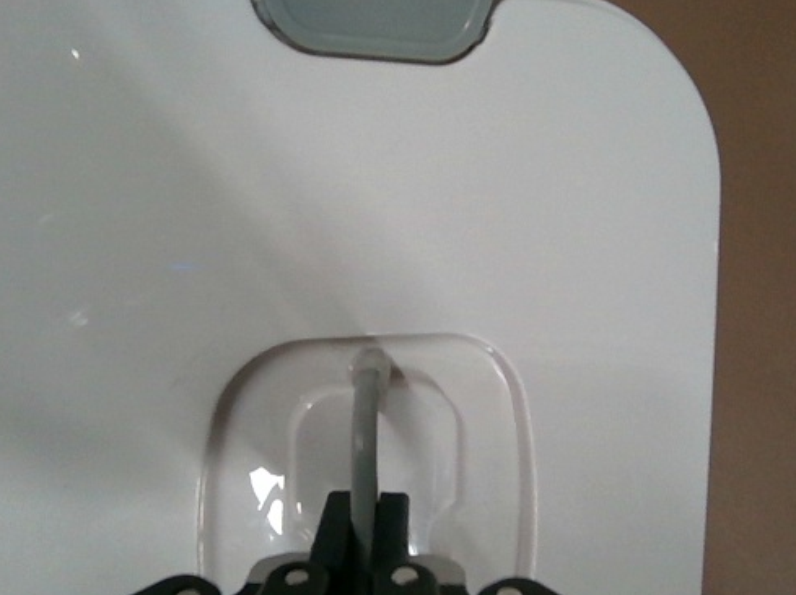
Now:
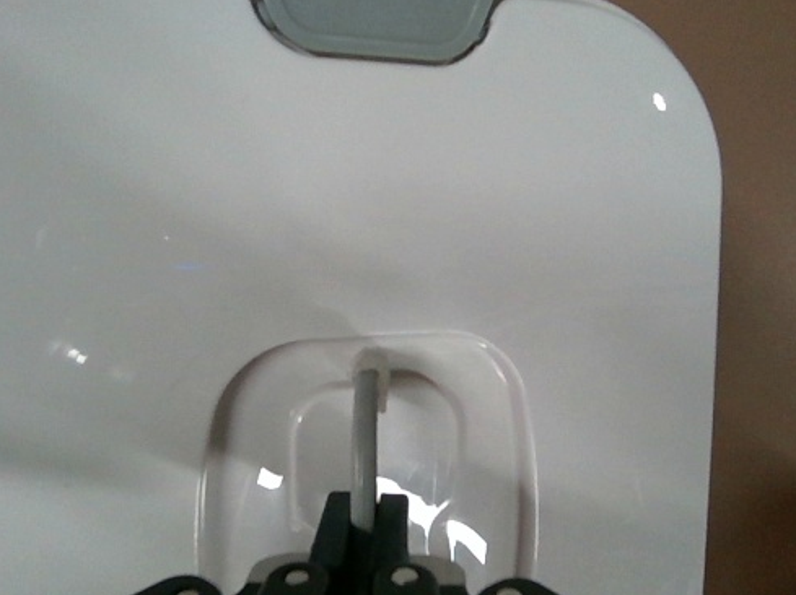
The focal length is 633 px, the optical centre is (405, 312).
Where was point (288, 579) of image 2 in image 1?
on the gripper
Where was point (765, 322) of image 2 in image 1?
hidden
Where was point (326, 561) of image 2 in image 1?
on the gripper
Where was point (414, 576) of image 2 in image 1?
on the gripper
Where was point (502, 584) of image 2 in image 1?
on the gripper
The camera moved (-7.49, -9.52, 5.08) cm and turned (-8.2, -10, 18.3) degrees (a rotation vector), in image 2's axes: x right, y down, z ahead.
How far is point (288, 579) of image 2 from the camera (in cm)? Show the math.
Match in image 1: it moves with the camera, so can't triangulate
Estimated depth: about 11.8 cm
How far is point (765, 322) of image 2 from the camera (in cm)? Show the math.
Match in image 1: hidden, so can't triangulate
Estimated depth: about 44.0 cm
